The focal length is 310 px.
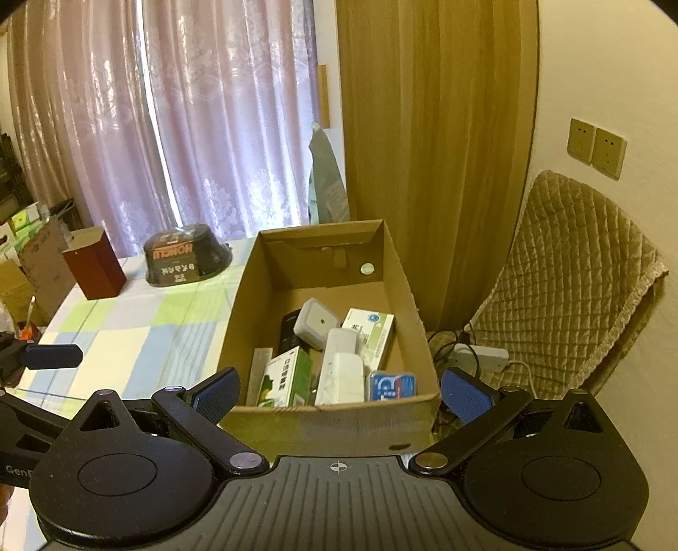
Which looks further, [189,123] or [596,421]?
[189,123]

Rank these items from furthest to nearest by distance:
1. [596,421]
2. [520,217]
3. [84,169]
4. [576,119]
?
[84,169] → [520,217] → [576,119] → [596,421]

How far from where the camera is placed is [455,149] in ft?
2.155

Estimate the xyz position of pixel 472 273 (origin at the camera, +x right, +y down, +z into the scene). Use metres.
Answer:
(0.409, -0.063, 0.906)

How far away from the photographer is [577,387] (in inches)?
18.74

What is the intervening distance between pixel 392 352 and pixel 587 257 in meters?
0.436

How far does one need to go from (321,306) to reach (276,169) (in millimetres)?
1163

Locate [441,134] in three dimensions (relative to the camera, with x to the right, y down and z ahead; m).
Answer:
(0.236, -0.363, 0.632)

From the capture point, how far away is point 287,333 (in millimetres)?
471

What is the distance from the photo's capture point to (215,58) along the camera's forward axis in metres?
1.059

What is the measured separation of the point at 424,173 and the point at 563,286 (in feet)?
1.344

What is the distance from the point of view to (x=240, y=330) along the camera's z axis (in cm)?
37.5

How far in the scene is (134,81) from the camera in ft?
3.276

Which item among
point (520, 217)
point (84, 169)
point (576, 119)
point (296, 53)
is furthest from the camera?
point (84, 169)

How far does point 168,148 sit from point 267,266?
121.7cm

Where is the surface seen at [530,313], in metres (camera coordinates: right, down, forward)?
(0.466, 0.047, 0.665)

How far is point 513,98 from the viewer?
1.876 feet

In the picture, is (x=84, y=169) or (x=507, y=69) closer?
(x=507, y=69)

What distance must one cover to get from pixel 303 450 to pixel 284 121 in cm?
137.4

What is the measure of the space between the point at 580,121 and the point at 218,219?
159.2 cm

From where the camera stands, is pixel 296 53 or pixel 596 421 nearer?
pixel 596 421

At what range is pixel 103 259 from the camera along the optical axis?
55.4cm

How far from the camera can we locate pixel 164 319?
538mm
